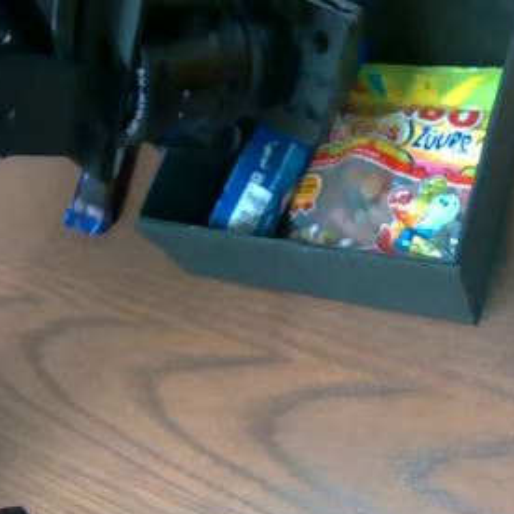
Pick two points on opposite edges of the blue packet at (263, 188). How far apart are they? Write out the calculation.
Physical size: about 4.3 cm
Edges: (231, 172), (289, 201)
Size in the image = sqrt((289 - 231)^2 + (201 - 172)^2) = 65 px
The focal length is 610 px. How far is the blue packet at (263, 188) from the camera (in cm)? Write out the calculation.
Distance = focal length * physical size / size in the image = 610 * 4.3 / 65 = 40.4 cm
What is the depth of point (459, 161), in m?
0.379
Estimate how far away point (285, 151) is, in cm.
40.1
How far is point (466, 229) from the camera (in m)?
0.292
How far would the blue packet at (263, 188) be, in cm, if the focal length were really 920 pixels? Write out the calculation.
Distance = focal length * physical size / size in the image = 920 * 4.3 / 65 = 60.9 cm
